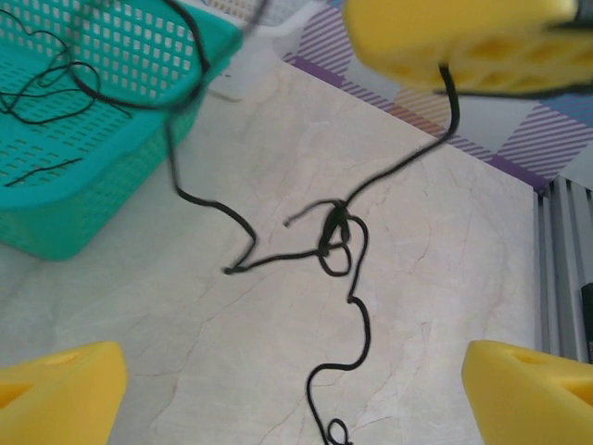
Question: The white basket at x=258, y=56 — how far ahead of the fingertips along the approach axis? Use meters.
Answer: 0.347 meters.

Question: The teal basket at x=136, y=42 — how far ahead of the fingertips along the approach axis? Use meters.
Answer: 0.322 meters.

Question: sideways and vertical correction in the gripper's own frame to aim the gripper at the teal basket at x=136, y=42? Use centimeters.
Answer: The sideways and vertical offset from the gripper's axis to the teal basket at x=136, y=42 is 14.9 centimeters left and 7.7 centimeters up.

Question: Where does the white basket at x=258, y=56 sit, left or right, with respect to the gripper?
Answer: It's left for the white basket at x=258, y=56.

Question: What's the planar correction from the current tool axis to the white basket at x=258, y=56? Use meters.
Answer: Move the gripper 0.034 meters left and 0.064 meters up.

